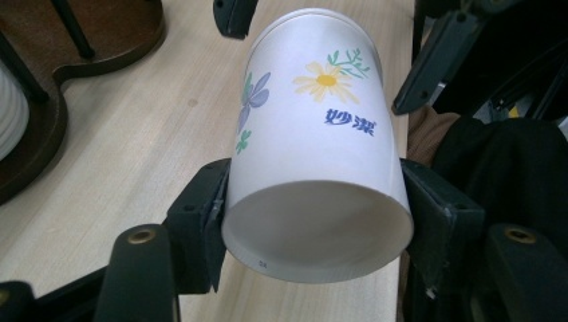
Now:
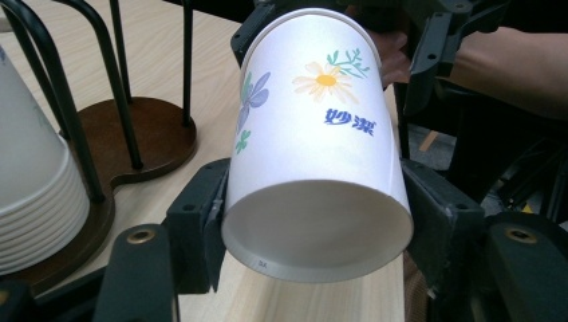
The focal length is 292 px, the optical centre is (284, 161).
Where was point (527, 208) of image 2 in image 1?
[513, 110]
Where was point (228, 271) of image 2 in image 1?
hidden
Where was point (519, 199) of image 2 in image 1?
[509, 100]
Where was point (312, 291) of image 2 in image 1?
hidden
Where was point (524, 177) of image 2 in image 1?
[521, 78]
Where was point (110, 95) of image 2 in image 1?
out of view
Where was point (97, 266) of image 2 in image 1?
[54, 179]
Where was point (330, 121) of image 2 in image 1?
moved
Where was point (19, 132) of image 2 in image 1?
out of view
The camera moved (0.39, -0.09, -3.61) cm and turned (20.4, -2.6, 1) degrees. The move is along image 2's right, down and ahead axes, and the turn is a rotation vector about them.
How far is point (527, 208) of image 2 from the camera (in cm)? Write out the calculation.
In image 1: (513, 110)
Lens distortion: small
Corrected for the turn = (513, 110) rotated by (-20.4, 2.6, -1) degrees = (535, 211)
Shift in x = 535 - 527 = 8 px, too small to triangulate
Estimated depth: about 119.6 cm
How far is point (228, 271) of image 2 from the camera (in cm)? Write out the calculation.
In image 1: hidden, so can't triangulate
Estimated depth: about 18.8 cm
